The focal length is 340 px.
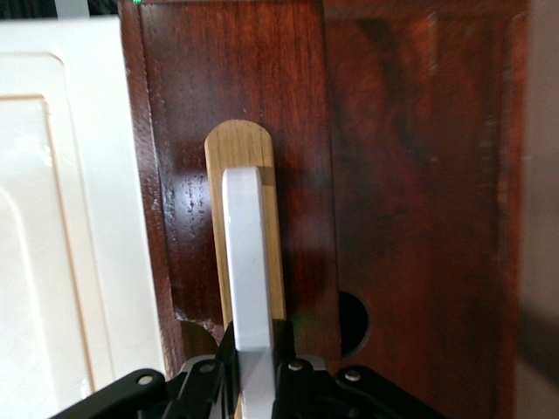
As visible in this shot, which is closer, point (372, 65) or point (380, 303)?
point (372, 65)

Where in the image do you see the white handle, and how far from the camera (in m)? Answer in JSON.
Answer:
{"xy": [249, 279], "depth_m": 0.130}

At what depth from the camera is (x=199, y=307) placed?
0.548 feet

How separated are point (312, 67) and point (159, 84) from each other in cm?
6.8

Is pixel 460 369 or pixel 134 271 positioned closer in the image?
pixel 134 271

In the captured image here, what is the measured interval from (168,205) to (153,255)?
1.41 inches

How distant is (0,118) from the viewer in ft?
0.537

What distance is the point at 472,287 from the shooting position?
192 mm

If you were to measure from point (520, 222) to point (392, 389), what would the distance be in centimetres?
14.0

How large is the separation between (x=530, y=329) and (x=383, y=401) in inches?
5.75

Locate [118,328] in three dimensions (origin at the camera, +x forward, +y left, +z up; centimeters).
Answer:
(18.6, 9.0, -6.3)

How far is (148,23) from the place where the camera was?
146 mm

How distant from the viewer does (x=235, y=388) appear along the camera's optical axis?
0.128 m

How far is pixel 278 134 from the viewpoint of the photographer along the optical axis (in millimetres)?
149

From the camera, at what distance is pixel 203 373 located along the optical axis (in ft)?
0.366

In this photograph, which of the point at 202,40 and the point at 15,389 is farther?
the point at 15,389

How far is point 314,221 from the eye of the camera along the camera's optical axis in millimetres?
157

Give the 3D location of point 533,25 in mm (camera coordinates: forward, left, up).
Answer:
(168, -124, 93)
